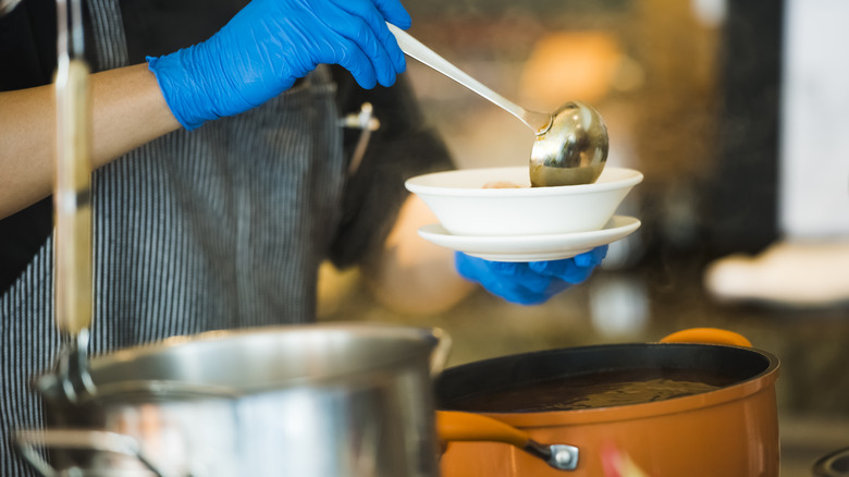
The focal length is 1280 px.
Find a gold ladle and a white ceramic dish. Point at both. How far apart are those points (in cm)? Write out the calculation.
Gold ladle: at (553, 131), depth ≈ 100.5 cm
White ceramic dish: at (519, 202), depth ≈ 89.4 cm
Difference across the image ≈ 6.8 cm
Depth difference = 100.5 - 89.4 = 11.1 cm
Straight-line distance = sqrt(difference across the image^2 + depth difference^2) = sqrt(6.8^2 + 11.1^2) = 13.0 cm
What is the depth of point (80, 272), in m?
0.595
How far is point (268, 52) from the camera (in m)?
1.028
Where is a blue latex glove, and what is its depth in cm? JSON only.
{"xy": [529, 276], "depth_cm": 111.9}
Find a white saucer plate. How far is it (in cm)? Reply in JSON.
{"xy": [530, 242], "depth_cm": 89.8}
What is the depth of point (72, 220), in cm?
59.4
